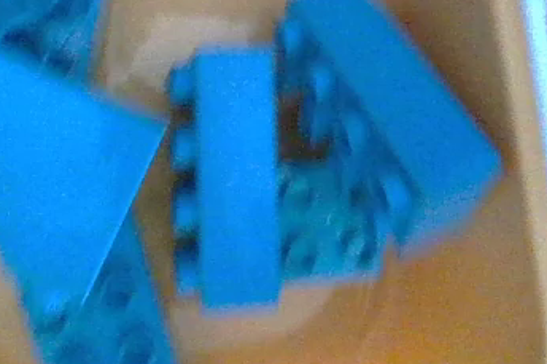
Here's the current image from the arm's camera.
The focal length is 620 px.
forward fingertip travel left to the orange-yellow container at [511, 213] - 1.7 inches
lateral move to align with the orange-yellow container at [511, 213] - Right 2.0 inches
